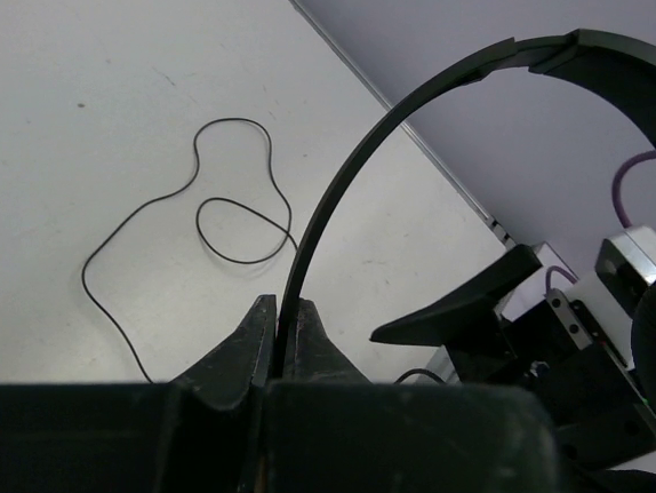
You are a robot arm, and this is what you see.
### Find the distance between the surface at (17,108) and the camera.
Approx. 43.6cm

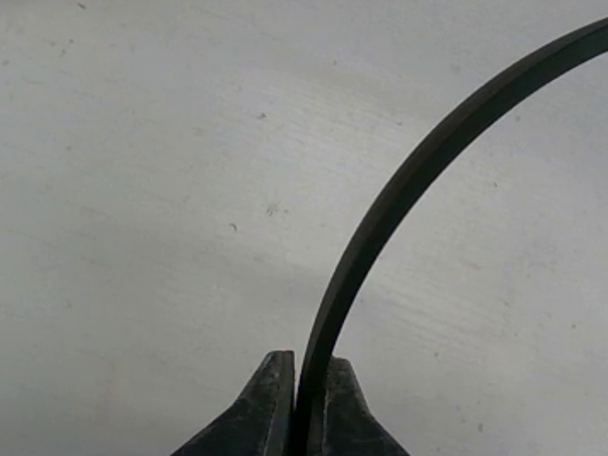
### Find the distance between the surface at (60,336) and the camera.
Approx. 29.1cm

